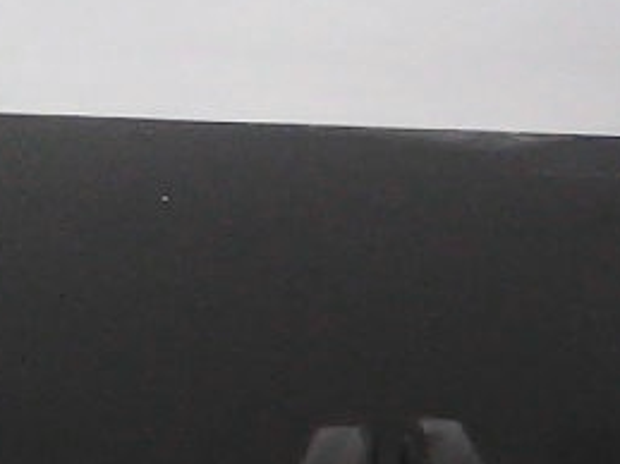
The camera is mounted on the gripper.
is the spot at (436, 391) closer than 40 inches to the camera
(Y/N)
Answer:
Y.
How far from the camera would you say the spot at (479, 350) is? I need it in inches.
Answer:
Roughly 25.8 inches.
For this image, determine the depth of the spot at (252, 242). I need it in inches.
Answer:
Roughly 29.9 inches.
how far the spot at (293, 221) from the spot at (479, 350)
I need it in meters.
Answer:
Roughly 0.182 meters.
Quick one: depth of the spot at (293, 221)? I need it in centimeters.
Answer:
Roughly 78.3 centimeters.
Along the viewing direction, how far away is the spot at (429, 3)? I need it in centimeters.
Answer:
Roughly 85.9 centimeters.
